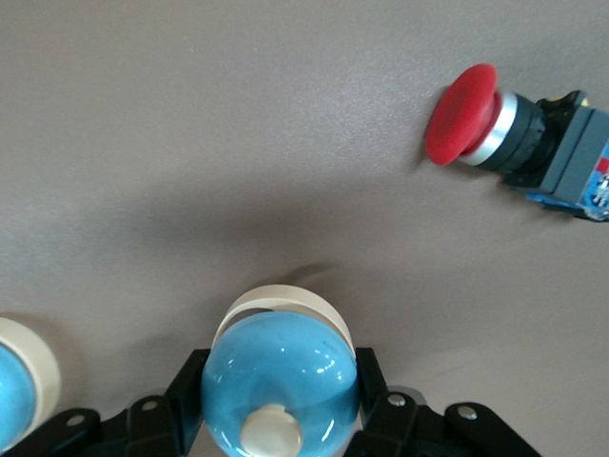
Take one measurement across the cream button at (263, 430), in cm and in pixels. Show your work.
Physical size ~ 1.9 cm
Opposite edges: (241, 430), (302, 430)
Apparent size = 302 - 241 = 61 px
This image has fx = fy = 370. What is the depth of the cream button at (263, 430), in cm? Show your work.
Depth = focal length * physical size / apparent size = 370 * 1.9 / 61 = 11.5 cm
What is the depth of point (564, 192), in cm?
13.0
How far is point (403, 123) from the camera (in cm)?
15.5
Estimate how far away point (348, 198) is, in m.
0.160
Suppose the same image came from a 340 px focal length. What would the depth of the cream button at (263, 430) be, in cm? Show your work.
Depth = focal length * physical size / apparent size = 340 * 1.9 / 61 = 10.6 cm
